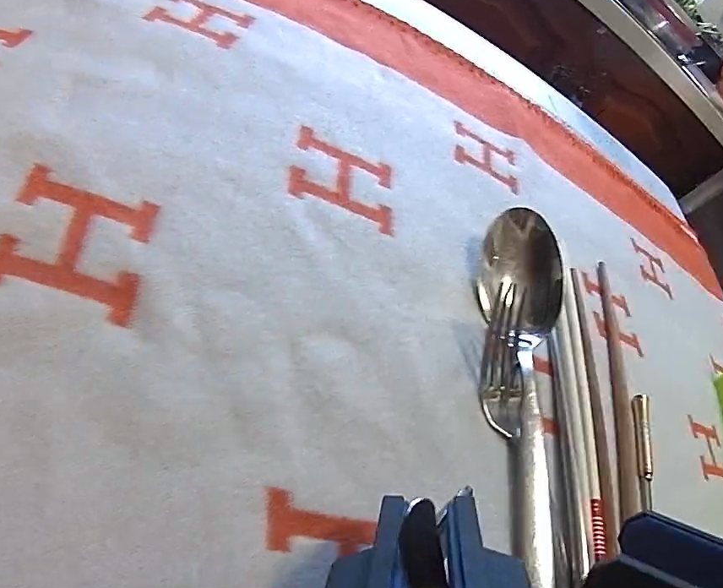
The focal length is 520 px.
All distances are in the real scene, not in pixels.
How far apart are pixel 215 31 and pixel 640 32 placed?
0.751 meters

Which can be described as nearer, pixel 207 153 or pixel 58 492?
pixel 58 492

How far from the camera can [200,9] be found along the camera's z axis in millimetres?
207

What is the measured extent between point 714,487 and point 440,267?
0.206 meters

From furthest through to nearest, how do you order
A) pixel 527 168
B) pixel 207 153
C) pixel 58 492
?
pixel 527 168 > pixel 207 153 > pixel 58 492

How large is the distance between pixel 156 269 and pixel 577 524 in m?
0.154

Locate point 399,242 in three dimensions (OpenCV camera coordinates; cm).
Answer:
(1.4, -1.8, 18.6)

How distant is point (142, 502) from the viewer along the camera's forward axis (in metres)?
0.095

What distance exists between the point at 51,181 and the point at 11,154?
18mm

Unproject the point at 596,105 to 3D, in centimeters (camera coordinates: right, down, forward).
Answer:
(39.5, -34.5, 80.0)

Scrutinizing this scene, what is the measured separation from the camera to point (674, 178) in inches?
35.59

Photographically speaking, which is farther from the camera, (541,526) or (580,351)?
(580,351)

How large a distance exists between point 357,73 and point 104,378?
19.6 centimetres

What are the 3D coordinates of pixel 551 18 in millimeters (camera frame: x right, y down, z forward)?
(269, -434, 677)

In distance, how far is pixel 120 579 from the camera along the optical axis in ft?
0.273

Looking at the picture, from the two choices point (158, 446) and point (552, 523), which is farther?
point (552, 523)

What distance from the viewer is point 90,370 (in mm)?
105

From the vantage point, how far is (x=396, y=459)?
134 mm

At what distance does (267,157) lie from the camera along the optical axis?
174 millimetres

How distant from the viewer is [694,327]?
32.7 centimetres

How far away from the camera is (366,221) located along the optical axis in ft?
0.599

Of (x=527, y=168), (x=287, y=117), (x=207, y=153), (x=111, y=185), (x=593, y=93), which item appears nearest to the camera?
(x=111, y=185)
